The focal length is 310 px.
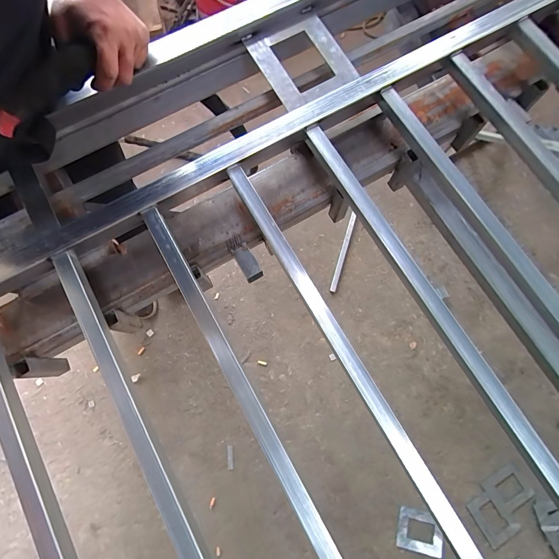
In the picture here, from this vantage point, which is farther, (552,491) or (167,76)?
(167,76)

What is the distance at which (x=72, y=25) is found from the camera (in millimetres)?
358

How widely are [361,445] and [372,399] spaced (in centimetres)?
91.1

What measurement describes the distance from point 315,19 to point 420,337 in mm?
1084

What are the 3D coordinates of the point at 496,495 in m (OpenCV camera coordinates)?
(0.756, 0.752, 1.094)

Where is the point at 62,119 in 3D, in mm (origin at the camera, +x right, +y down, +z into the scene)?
(-294, -218, 426)

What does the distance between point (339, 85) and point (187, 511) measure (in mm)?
1268

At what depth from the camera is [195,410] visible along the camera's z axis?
1.136 meters

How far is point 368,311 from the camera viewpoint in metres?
1.247

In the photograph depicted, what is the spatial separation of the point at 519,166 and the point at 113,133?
5.145 feet

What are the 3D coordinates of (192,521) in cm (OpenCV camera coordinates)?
(-28.7, 79.6, 103.1)

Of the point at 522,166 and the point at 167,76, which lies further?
the point at 522,166

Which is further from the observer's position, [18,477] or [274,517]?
[274,517]

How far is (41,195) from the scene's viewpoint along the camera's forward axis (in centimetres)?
40.9

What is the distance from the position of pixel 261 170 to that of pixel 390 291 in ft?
2.949

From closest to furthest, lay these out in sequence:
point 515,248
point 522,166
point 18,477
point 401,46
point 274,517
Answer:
point 18,477
point 515,248
point 401,46
point 274,517
point 522,166

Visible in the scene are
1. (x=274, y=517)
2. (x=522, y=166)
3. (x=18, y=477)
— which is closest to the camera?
(x=18, y=477)

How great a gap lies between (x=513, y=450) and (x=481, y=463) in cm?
13.5

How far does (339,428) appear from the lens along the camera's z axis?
1142 mm

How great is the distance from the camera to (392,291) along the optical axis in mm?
1226

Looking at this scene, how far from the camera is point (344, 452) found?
1135mm

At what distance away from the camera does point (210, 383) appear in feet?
3.758

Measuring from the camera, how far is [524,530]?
3.496 ft
